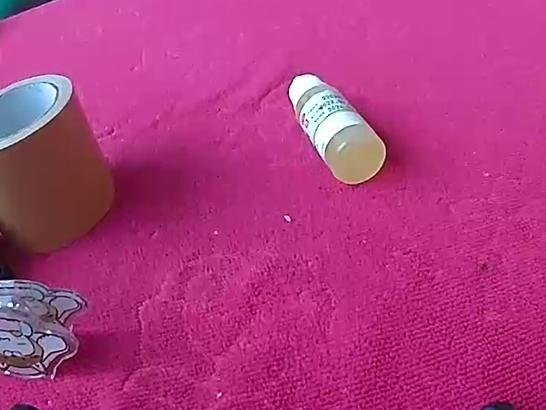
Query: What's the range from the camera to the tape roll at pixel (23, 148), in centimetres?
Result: That's 14.3 centimetres.
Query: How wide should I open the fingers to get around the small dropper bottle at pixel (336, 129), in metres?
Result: The small dropper bottle at pixel (336, 129): about 0.019 metres.
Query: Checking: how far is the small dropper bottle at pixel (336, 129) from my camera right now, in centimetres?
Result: About 16.4 centimetres.
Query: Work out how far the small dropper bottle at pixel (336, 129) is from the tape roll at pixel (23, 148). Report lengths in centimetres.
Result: ~10.3 centimetres
